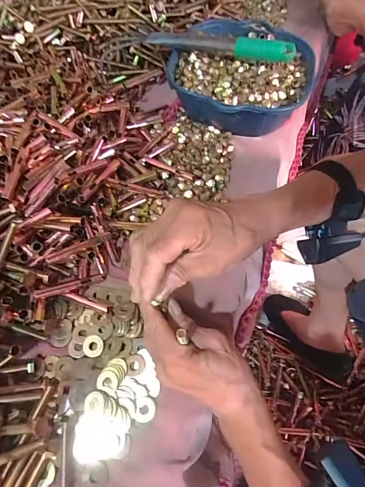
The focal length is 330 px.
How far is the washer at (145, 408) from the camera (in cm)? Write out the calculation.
Opposite edges: (144, 396), (144, 423)
Real size ≈ 2.9 cm
Apparent size = 423 - 396 = 27 px
Distance = focal length * real size / apparent size = 330 * 2.9 / 27 = 35.4 cm
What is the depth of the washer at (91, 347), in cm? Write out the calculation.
Opposite edges: (93, 334), (93, 358)
Real size ≈ 2.7 cm
Apparent size = 358 - 334 = 24 px
Distance = focal length * real size / apparent size = 330 * 2.7 / 24 = 37.1 cm
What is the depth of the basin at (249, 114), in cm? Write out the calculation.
Opposite edges: (166, 77), (315, 77)
Real size ≈ 25.2 cm
Apparent size = 315 - 166 = 149 px
Distance = focal length * real size / apparent size = 330 * 25.2 / 149 = 55.8 cm
